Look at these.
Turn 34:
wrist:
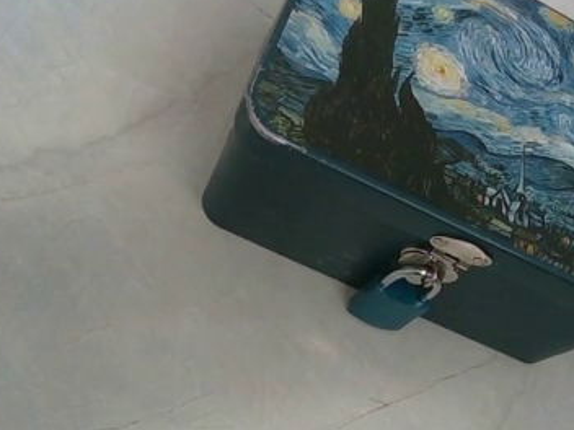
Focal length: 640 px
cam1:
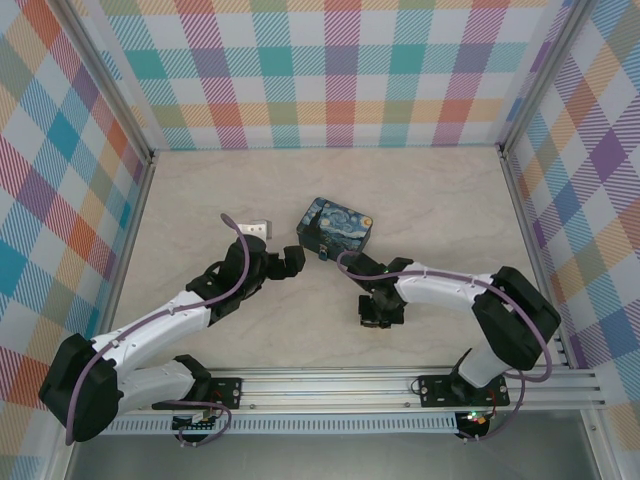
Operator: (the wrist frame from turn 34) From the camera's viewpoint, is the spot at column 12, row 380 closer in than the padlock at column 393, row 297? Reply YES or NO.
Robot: YES
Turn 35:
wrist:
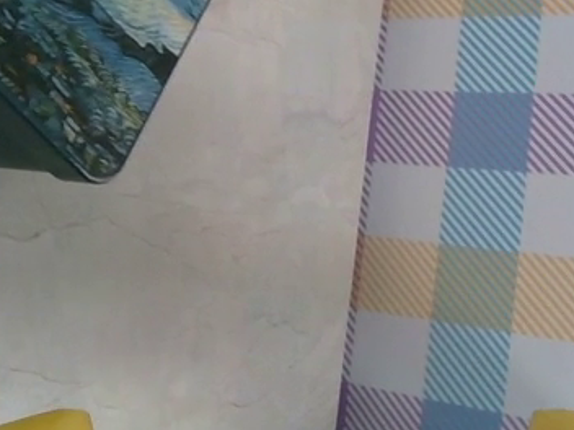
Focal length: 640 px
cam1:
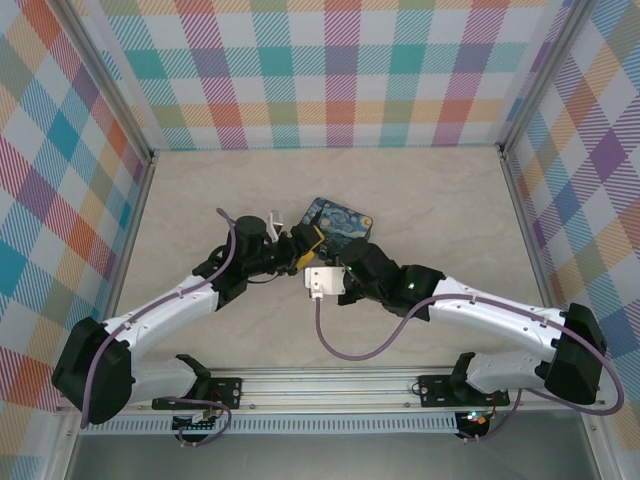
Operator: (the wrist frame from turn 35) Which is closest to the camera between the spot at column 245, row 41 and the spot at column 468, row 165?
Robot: The spot at column 245, row 41 sits closer.
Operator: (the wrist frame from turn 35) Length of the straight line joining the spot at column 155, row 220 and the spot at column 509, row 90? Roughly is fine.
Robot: Best guess: 49 cm.
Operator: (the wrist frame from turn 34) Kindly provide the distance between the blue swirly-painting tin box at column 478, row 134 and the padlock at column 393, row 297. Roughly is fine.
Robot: ~7 cm
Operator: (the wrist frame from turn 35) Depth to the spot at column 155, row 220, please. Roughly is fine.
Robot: Looks like 37 cm.
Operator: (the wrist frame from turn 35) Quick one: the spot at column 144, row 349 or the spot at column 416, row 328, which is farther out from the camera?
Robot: The farther one is the spot at column 416, row 328.
